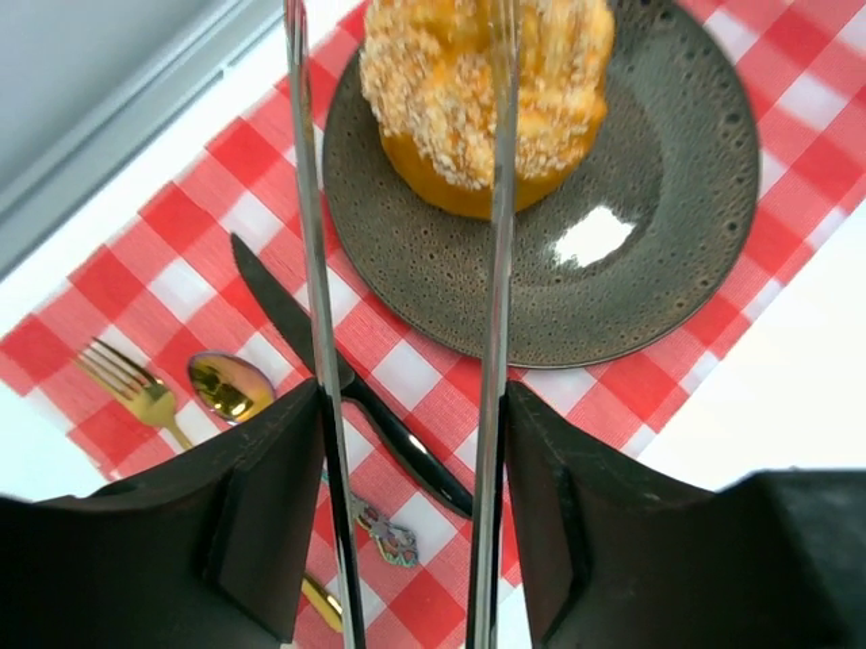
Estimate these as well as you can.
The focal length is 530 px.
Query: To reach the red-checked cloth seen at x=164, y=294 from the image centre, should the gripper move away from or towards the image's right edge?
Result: away from
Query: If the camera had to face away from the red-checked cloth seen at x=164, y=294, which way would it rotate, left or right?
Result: right
